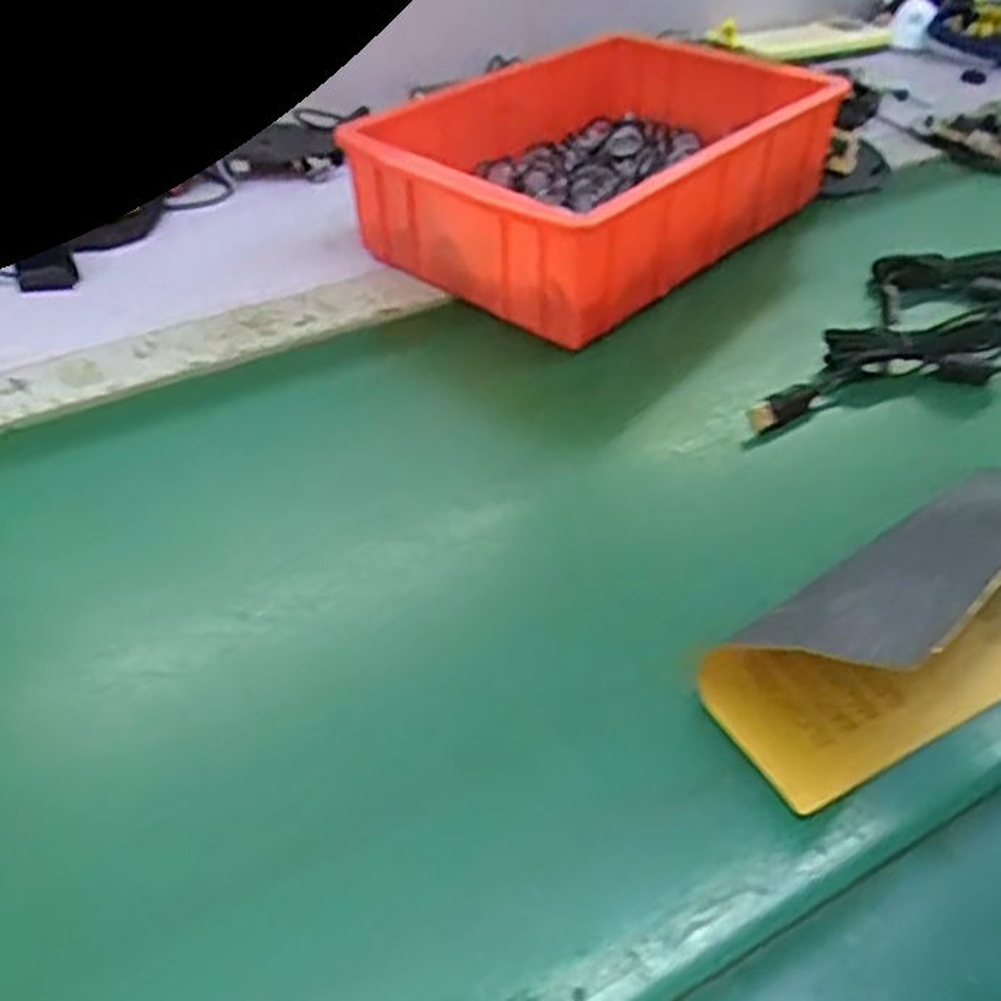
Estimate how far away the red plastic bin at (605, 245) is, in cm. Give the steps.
Edge pixels: (365, 249), (847, 81)
Real size ≈ 34.3 cm
Size in the image = √((847 − 365)² + (249 − 81)²) = 510 px
Focal length ≈ 940 px
Distance from the camera = focal length × real size / size in the image = 940 × 34.3 / 510 = 63.2 cm
